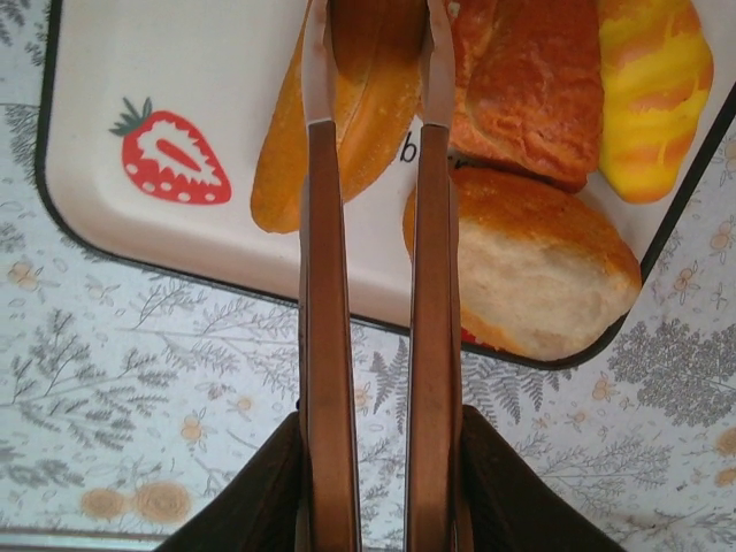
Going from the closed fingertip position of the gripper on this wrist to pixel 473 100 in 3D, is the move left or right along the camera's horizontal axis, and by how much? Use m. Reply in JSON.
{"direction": "right", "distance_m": 0.047}

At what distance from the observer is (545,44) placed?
20.5 centimetres

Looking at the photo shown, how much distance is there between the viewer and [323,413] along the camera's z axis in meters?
0.077

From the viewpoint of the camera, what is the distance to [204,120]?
9.31 inches

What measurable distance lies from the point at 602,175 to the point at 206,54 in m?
0.233

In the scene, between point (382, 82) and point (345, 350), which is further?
point (382, 82)

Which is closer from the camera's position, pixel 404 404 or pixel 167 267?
pixel 167 267

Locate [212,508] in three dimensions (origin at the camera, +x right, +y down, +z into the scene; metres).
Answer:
(-0.020, 0.030, 0.057)

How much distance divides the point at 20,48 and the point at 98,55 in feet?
0.131

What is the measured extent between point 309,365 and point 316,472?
0.70 inches

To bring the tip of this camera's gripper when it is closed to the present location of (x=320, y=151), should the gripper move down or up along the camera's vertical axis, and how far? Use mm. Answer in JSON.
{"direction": "up", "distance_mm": 59}

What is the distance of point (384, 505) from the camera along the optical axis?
0.346 metres

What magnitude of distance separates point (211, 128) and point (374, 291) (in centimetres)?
13.1

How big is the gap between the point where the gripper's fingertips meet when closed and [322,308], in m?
0.032

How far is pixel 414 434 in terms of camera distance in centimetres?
7.7

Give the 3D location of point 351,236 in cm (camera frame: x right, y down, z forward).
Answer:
(-1.1, -2.6, 26.8)

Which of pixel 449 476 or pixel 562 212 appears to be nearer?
pixel 449 476

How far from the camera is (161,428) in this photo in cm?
30.0

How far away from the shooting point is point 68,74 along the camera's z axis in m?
0.214

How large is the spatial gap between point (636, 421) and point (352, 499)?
35.3cm

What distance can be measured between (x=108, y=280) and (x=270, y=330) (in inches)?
3.92

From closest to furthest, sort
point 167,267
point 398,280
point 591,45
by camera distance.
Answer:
point 591,45, point 167,267, point 398,280

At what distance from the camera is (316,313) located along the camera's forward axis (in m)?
0.082

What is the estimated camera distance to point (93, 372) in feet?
0.923

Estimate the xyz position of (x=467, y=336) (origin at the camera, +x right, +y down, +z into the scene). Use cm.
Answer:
(6.2, 3.6, 28.7)

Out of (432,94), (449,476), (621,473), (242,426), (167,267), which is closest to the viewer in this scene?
(449,476)

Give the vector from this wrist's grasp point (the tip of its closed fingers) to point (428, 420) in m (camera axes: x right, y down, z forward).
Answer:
(0.008, -0.008, -0.018)
